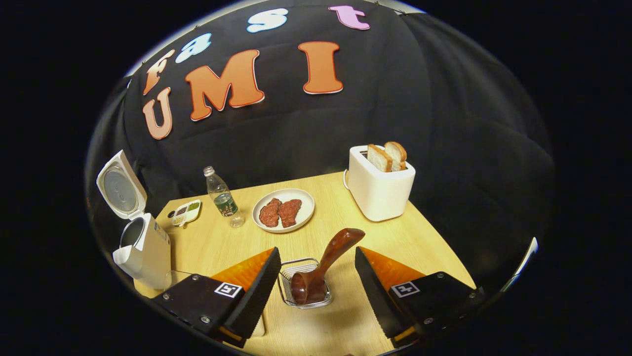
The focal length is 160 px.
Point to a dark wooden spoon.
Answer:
(323, 267)

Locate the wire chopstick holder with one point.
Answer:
(287, 285)

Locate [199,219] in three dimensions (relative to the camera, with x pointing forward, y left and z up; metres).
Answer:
(0.481, 0.459, -0.166)

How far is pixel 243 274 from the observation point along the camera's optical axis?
86 mm

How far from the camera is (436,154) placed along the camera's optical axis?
23.96 inches

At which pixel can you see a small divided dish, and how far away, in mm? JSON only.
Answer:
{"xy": [186, 212], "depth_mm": 496}

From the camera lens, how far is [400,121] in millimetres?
637

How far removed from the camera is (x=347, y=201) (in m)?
0.498

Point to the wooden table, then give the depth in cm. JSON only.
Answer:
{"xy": [321, 227], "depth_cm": 41.0}

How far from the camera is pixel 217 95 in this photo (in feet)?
1.518

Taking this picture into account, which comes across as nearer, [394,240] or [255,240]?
[394,240]

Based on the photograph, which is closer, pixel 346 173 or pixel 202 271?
pixel 202 271

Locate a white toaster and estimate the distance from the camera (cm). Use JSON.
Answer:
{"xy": [380, 188], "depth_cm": 33.2}

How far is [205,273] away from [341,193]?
518 millimetres

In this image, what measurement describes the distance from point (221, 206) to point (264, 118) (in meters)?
0.416

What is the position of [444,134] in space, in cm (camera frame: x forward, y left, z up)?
(53.2, -58.8, 24.8)

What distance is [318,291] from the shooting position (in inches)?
7.09

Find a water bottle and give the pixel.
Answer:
[222,198]

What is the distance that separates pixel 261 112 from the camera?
0.551 metres

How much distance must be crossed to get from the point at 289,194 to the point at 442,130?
749 millimetres

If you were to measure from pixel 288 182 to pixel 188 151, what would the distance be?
21.38 inches

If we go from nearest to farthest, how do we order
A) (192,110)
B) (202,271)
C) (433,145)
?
(202,271), (192,110), (433,145)

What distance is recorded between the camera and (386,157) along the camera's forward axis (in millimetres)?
329
